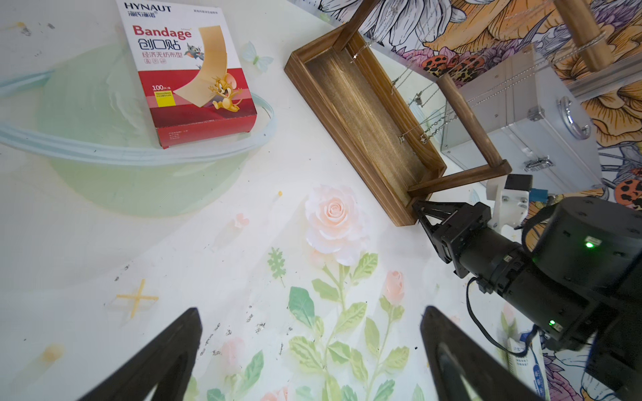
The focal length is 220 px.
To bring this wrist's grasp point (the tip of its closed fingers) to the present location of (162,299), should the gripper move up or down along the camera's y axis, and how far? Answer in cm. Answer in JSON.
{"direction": "down", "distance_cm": 4.8}

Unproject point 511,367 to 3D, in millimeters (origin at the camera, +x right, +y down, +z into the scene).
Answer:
(385, 316, 438)

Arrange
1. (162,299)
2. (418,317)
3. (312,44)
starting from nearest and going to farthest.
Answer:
(162,299), (312,44), (418,317)

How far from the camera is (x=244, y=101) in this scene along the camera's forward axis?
259 mm

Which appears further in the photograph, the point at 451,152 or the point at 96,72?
the point at 451,152

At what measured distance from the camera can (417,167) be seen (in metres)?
0.437

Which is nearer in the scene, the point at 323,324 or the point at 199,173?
the point at 199,173

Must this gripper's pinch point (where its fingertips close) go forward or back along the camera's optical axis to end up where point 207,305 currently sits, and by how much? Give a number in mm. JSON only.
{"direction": "forward", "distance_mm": 146}

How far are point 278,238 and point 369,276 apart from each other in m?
0.155

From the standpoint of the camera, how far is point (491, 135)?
0.411 metres

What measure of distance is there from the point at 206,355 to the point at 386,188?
30.6 centimetres

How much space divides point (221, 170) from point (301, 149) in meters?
0.115

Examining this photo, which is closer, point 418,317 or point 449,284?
point 418,317

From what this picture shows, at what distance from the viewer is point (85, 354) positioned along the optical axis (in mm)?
194

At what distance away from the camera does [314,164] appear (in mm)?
336

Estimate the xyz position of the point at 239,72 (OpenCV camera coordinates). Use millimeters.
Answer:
(-87, -133, 263)

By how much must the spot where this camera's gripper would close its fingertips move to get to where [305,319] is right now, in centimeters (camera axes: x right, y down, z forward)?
(-1.2, 9.9, 19.0)

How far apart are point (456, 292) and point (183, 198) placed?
18.89 inches

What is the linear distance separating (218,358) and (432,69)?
2.218 feet

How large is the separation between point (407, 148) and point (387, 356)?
0.331 m

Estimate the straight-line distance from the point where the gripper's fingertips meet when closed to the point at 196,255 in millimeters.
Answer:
199

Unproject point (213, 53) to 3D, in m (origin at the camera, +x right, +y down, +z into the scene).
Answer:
(-0.113, -0.148, 0.253)

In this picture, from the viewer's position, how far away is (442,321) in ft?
0.274

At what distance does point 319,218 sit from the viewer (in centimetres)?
32.2

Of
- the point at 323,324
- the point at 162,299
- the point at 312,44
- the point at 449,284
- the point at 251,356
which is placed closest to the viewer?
the point at 162,299

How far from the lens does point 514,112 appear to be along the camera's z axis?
0.383 metres

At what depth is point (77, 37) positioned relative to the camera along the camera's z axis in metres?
0.236
